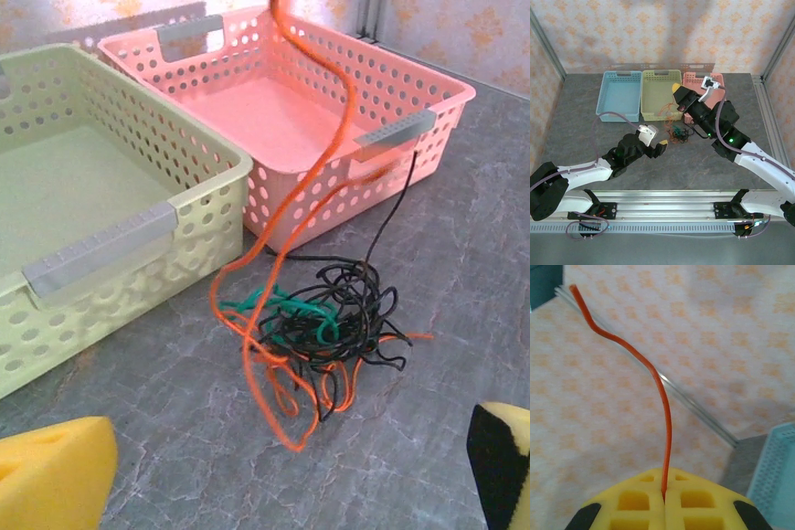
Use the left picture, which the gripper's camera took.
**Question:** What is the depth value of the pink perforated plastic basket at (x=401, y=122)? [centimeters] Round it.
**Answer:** 31

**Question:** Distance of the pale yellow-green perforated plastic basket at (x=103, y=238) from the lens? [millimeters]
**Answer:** 223

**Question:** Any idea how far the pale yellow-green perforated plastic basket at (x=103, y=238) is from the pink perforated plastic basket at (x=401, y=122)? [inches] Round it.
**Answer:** 9

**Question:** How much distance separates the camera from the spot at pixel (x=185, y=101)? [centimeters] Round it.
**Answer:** 50

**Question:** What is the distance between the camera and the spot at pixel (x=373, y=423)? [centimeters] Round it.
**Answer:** 24

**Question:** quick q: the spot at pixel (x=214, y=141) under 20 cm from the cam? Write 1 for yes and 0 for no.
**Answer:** 0

